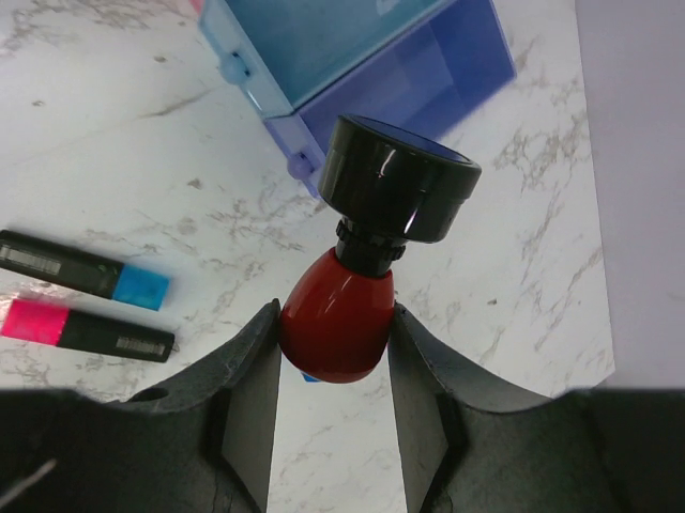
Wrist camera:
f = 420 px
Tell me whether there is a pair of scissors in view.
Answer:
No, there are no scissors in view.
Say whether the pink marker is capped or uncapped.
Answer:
The pink marker is capped.
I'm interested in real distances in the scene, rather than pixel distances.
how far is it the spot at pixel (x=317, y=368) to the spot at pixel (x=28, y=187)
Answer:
approximately 24.9 cm
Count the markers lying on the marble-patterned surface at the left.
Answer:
Two markers
